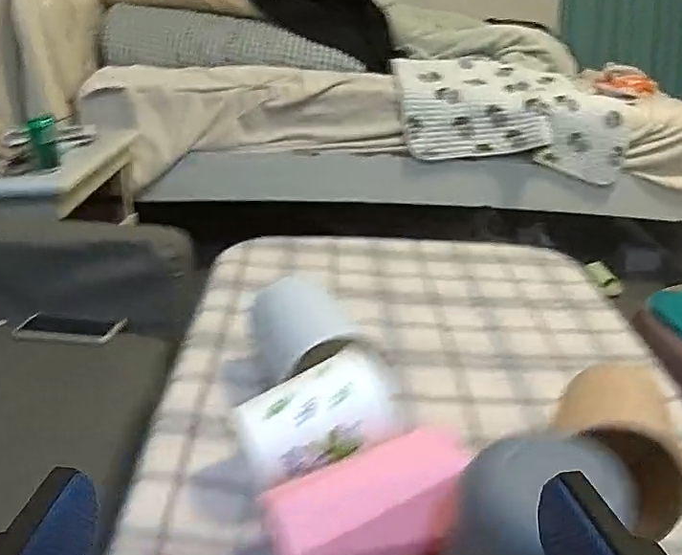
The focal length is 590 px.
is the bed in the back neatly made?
No, it's messy
Along the viewing direction, how far away is the pale grey-white cup located at (300, 320) (m)?
Roughly 0.366 meters from the viewpoint.
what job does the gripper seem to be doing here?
Probably handling or sorting cups
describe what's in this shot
A blurry view of several cups and a pink boxy object on a checked surface, with a phone on a dark grey surface to the left and an unmade bed behind.
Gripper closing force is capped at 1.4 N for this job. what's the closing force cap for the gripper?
The closing force is capped at 1.4 N.
